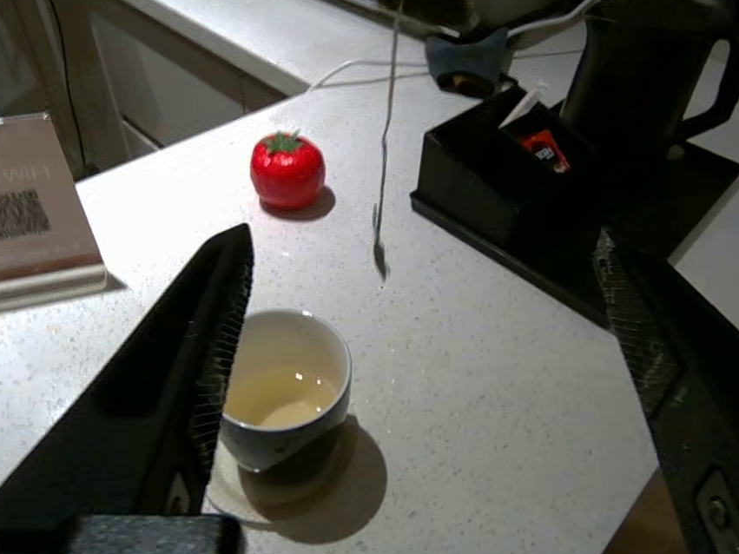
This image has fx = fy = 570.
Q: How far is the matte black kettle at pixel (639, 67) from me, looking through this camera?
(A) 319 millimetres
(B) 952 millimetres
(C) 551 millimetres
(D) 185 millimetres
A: C
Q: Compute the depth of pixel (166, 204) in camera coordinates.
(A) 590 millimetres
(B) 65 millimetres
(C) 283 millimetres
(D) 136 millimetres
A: A
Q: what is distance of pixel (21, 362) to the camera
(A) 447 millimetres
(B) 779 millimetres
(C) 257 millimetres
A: A
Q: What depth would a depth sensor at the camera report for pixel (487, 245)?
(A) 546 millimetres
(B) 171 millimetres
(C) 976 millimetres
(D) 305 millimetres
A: A
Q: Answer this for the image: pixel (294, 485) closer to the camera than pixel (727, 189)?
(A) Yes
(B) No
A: A
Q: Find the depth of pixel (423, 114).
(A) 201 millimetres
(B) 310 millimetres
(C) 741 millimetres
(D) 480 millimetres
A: C
